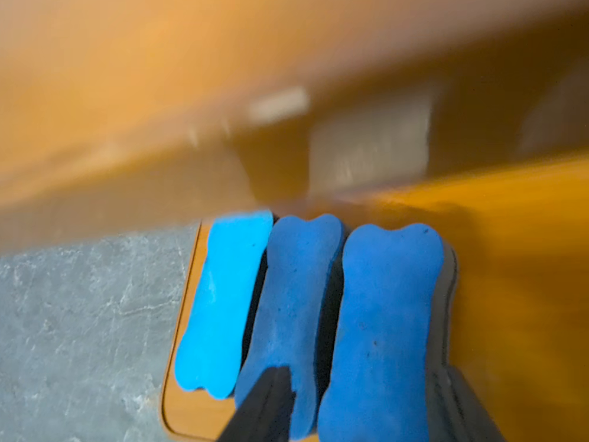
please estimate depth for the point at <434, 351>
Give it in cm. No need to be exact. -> 12 cm
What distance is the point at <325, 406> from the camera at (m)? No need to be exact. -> 0.13 m
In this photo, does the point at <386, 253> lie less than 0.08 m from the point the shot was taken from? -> no
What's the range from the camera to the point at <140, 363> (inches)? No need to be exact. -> 10 in
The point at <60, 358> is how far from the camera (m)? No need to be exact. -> 0.29 m
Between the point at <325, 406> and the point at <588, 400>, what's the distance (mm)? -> 77 mm
